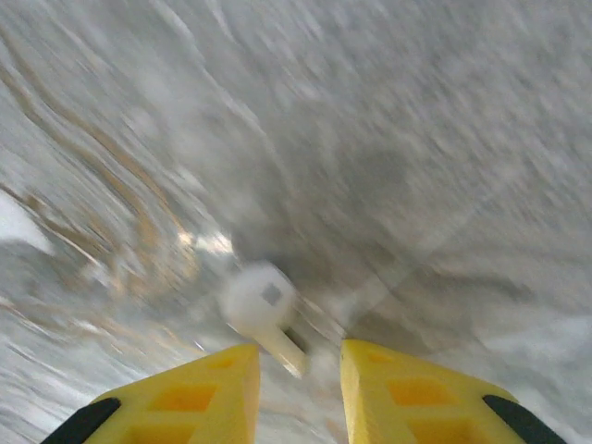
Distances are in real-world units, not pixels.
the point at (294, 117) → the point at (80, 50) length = 4.5 cm
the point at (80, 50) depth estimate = 7.2 cm
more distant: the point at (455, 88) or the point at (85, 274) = the point at (85, 274)
